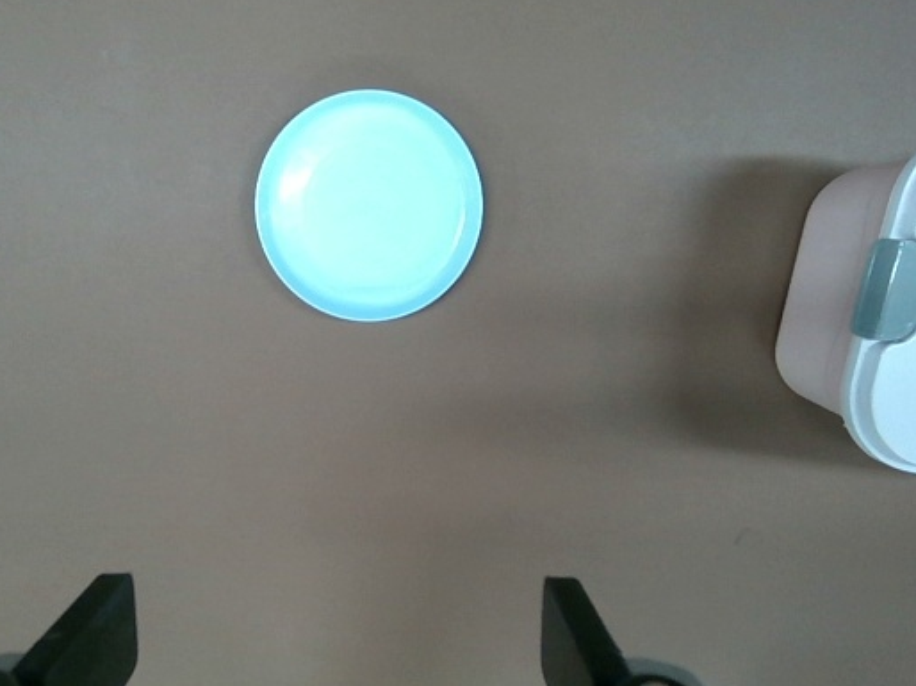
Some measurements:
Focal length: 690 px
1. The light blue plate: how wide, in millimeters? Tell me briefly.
186 mm
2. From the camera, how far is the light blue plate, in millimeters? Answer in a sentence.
It's about 576 mm away.
